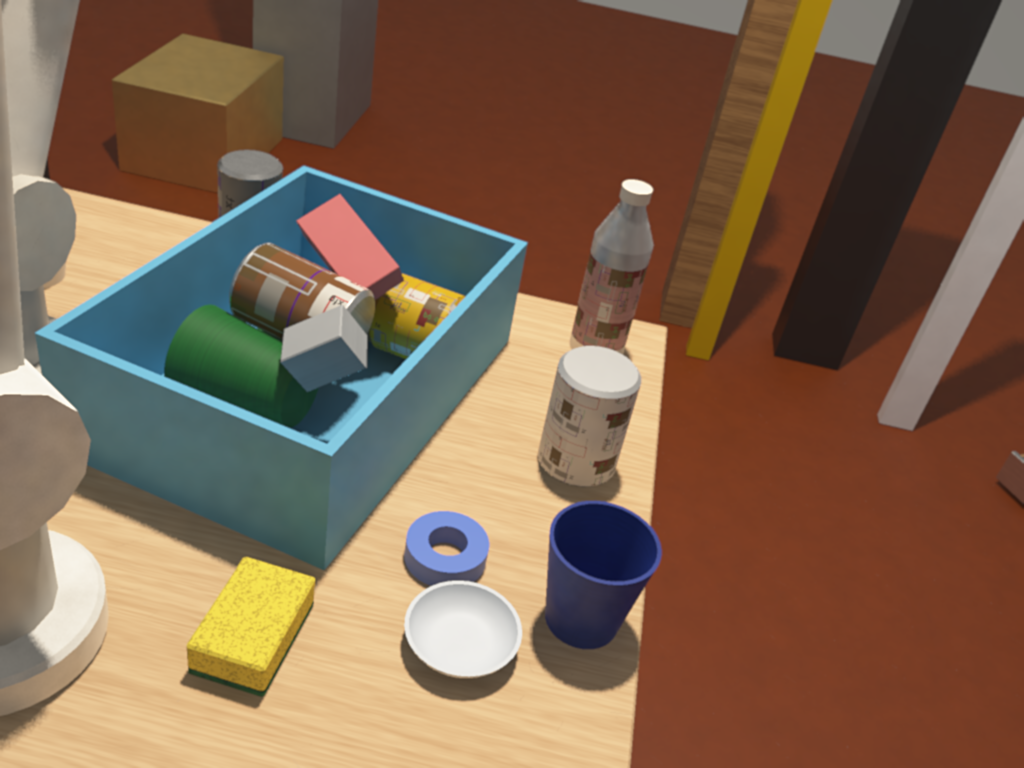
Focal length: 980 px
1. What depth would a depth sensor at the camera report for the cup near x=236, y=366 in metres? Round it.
Approximately 0.83 meters
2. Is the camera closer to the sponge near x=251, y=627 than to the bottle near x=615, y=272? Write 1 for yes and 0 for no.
1
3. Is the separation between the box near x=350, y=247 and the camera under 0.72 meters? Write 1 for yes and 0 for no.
0
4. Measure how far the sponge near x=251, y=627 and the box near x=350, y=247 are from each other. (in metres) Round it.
Approximately 0.39 meters
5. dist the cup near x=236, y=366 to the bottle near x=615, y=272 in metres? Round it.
Approximately 0.38 meters
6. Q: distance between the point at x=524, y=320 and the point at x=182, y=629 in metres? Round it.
Approximately 0.53 meters
